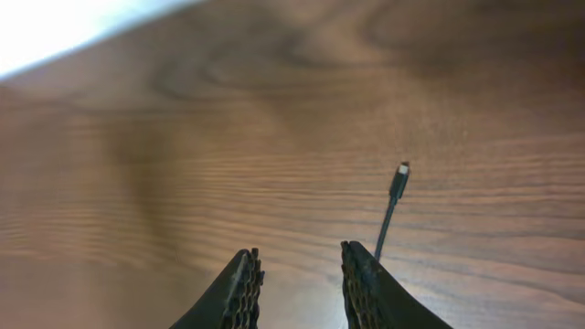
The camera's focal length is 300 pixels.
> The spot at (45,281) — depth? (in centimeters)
The camera is 47.7 cm from the spot at (45,281).
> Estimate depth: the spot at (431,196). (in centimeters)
About 25.4 cm.
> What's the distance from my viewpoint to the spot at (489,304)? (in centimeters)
About 23.2 cm.
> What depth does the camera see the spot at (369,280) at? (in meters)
About 0.070 m.
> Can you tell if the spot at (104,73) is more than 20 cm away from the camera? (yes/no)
yes
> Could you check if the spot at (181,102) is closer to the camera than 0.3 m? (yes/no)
no
